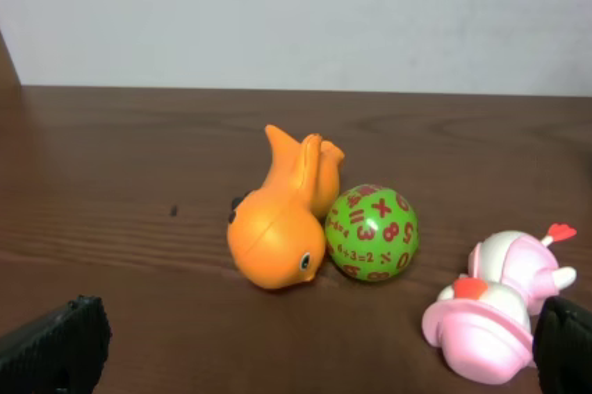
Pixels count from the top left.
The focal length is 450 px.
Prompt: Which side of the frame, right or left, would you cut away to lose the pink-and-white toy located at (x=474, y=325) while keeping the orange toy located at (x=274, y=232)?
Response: Right

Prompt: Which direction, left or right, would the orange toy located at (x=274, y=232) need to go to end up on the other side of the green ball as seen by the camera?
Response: Right

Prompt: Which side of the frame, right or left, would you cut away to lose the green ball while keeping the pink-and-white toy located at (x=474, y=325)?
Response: Left

